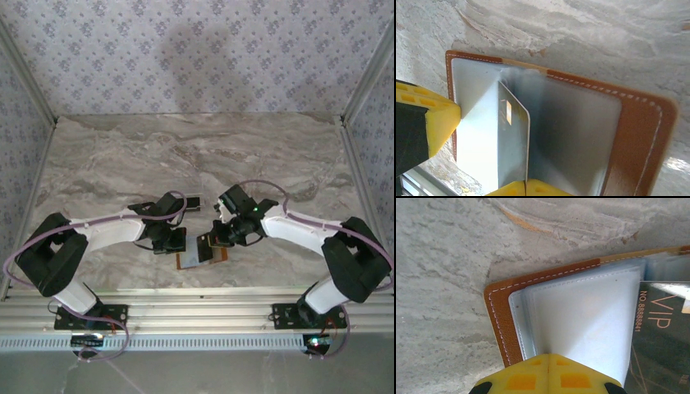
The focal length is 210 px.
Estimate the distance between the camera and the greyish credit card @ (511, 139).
12.0 cm
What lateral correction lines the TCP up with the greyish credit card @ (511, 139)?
left by 0.7 cm
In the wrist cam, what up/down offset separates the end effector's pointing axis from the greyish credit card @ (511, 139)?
up by 0.7 cm
